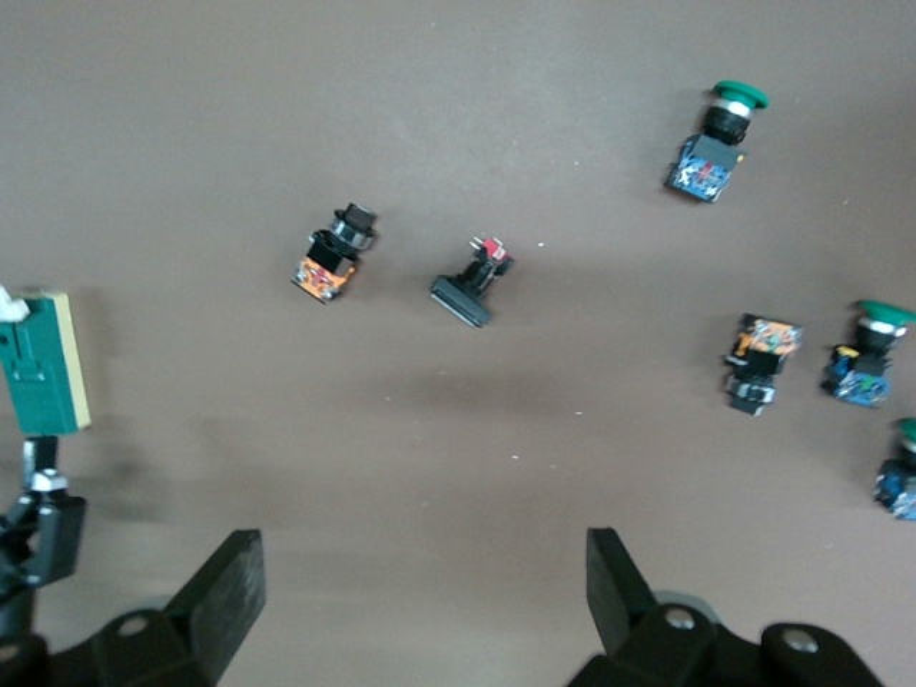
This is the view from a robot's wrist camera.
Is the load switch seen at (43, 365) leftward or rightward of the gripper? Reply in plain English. Looks like left.
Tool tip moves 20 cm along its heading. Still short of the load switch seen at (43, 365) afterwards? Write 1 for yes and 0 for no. 1
